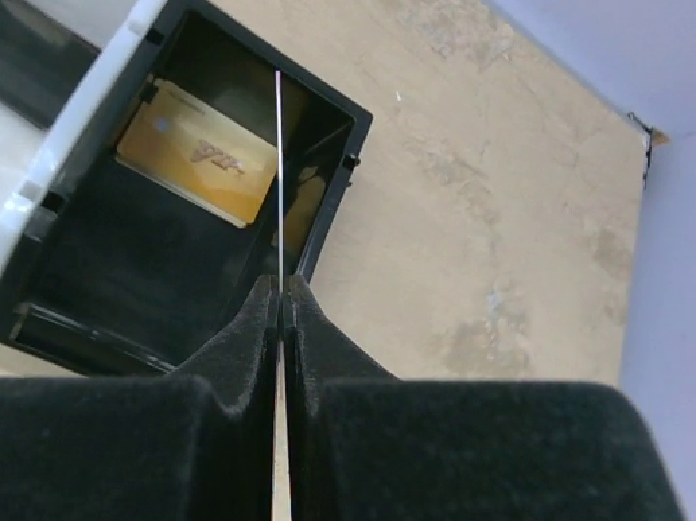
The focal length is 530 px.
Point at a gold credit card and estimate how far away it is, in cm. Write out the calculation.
Pixel: (178, 142)
Endpoints: (178, 195), (224, 115)
Apparent size = sqrt((224 - 178)^2 + (195 - 115)^2) = 92 px
True size: about 5.8 cm
Distance = focal length * true size / apparent size = 530 * 5.8 / 92 = 33.4 cm
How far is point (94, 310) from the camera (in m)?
0.28
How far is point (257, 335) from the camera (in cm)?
9.8
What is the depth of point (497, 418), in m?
0.03
